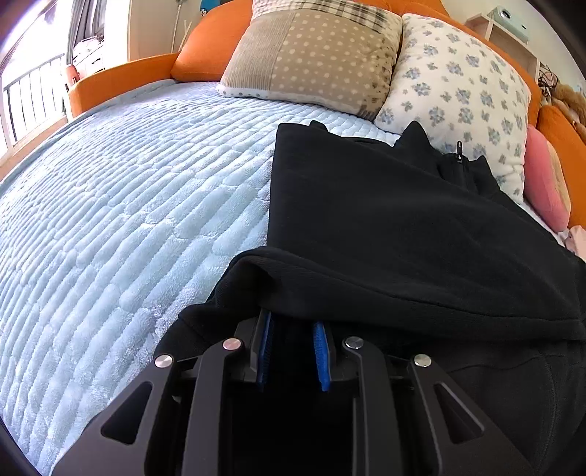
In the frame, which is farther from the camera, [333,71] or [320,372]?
[333,71]

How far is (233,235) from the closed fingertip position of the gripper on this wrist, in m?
0.062

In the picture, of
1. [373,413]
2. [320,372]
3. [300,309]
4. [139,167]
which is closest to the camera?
[373,413]

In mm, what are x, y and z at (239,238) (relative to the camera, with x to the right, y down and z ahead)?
(-36, -2, 149)

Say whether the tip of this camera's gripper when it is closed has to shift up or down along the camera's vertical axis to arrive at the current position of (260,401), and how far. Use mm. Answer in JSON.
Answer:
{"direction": "down", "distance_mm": 38}

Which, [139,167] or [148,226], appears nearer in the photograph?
[148,226]

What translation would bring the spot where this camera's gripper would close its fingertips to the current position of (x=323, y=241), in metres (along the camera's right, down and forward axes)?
(0.017, -0.037, 0.006)

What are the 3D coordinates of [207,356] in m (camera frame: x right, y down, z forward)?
(-0.030, 0.040, 0.067)

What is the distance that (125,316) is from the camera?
101 millimetres

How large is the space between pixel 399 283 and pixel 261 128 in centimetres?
26.6

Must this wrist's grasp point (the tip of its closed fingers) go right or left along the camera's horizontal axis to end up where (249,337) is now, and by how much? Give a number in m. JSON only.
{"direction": "left", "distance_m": 0.019}

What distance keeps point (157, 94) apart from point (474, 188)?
0.789m

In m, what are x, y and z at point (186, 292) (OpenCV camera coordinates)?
(-0.062, 0.030, 0.119)

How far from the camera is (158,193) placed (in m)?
0.171

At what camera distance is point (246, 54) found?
352mm

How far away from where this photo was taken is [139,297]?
0.111m

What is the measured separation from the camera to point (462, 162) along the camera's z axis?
226mm

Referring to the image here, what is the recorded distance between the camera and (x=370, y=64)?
0.326m

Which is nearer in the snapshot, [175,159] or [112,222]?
[112,222]

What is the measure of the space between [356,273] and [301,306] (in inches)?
1.70

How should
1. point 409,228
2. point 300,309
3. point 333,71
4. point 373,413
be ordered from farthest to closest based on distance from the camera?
point 333,71 → point 409,228 → point 300,309 → point 373,413

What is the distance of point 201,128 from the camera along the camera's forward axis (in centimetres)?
27.1

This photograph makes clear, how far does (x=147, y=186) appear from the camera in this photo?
176mm

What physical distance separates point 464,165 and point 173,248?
34.6 centimetres

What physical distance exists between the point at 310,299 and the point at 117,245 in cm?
14.6

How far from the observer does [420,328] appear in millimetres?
94

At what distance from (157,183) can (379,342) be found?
0.723 ft
